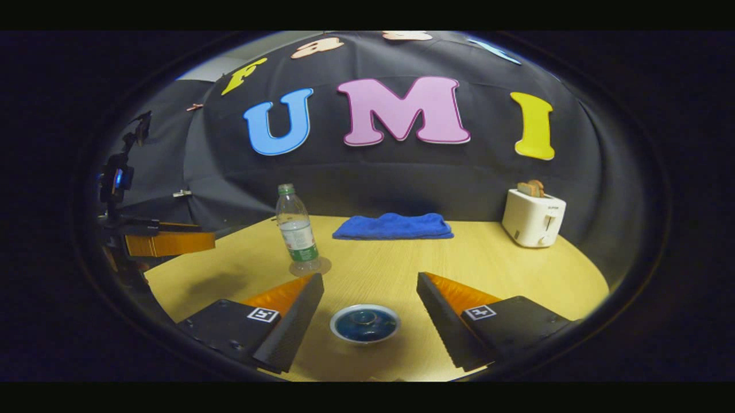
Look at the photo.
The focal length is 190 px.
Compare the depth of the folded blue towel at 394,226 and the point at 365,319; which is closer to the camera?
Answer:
point at 365,319
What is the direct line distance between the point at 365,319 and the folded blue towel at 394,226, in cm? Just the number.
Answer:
35.0
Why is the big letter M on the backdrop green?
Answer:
The big letter M is not green; it is pink.
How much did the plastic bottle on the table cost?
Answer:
Can't tell from the photo.
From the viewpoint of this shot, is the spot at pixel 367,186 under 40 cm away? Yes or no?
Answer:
No.
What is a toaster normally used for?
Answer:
Browning slices of bread.
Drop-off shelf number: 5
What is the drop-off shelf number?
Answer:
5
